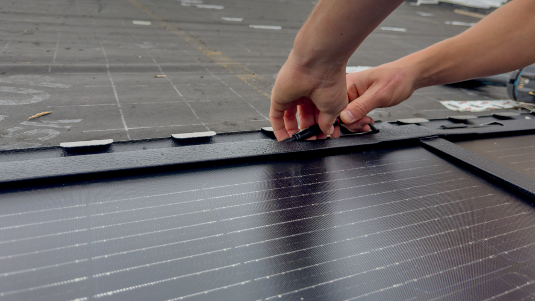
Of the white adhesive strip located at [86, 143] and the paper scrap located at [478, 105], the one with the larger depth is the paper scrap.
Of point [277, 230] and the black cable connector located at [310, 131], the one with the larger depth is the black cable connector located at [310, 131].
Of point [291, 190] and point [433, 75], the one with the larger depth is point [433, 75].
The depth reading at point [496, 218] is 469 mm.
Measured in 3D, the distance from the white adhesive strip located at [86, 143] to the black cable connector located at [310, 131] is 300 mm.
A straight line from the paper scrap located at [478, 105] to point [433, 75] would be 592 mm long.
